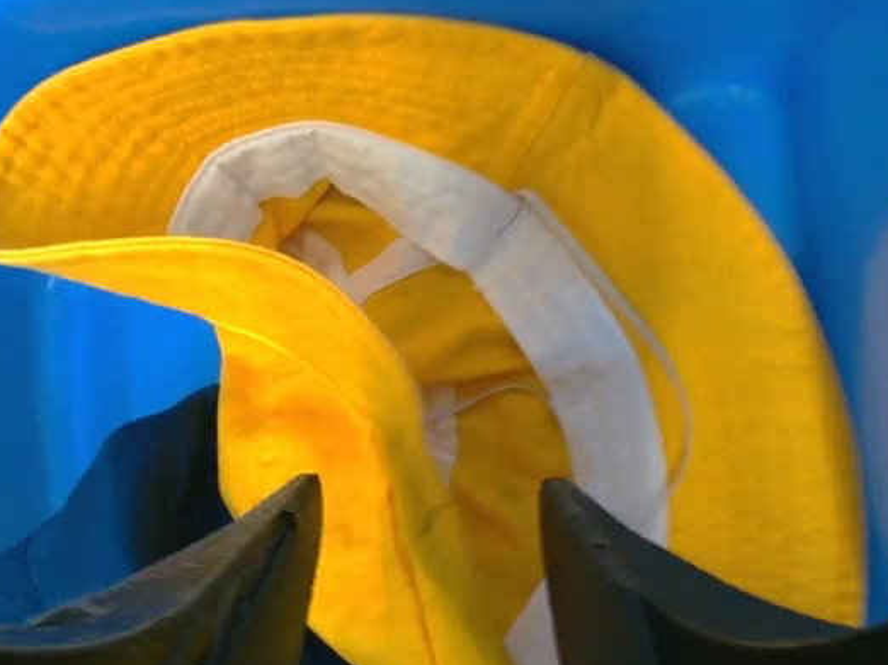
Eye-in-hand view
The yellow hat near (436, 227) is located 0.110 meters from the end effector's fingertips.
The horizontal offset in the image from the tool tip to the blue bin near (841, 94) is 0.102 meters right.
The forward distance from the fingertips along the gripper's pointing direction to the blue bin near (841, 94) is 0.082 meters.
